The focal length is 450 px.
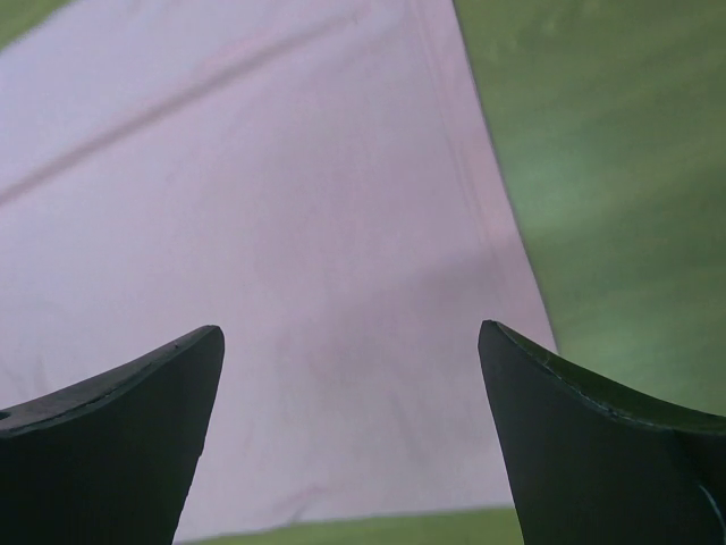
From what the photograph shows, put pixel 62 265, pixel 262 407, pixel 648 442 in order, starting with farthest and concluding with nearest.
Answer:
1. pixel 62 265
2. pixel 262 407
3. pixel 648 442

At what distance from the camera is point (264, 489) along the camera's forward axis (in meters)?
0.32

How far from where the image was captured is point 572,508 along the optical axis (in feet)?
0.28

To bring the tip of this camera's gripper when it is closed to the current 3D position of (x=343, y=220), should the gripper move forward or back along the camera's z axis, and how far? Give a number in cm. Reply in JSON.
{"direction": "forward", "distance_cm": 13.8}

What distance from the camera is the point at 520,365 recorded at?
11.2cm

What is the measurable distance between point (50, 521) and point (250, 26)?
304 mm

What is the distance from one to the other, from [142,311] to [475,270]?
247mm

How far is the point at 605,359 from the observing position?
25.1 cm

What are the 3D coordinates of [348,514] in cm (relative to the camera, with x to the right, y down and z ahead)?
(-1.1, 16.4, 30.5)

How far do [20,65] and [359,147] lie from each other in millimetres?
289

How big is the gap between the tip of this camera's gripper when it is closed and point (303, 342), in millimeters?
160

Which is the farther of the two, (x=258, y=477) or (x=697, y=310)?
(x=258, y=477)

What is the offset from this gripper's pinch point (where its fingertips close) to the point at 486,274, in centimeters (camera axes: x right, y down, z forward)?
(7.7, -2.0, 11.7)

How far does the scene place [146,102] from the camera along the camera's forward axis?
321 mm

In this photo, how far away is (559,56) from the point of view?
9.63 inches

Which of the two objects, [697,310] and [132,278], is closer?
[697,310]

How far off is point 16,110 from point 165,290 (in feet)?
0.64

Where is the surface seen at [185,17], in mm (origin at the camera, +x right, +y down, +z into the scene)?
(-124, -178, 307)

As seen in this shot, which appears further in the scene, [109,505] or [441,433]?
[441,433]

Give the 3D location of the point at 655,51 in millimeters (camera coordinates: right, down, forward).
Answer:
(152, -117, 232)

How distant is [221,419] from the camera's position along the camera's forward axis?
32.7 centimetres

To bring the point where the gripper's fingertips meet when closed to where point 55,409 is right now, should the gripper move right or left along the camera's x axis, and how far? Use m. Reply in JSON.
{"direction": "left", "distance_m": 0.050}

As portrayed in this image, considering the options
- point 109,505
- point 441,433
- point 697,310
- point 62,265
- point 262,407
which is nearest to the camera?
point 109,505

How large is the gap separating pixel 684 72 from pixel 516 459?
0.748 feet

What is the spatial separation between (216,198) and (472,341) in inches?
7.77

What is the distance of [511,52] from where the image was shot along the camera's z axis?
0.825 ft

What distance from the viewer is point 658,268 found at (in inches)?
9.43
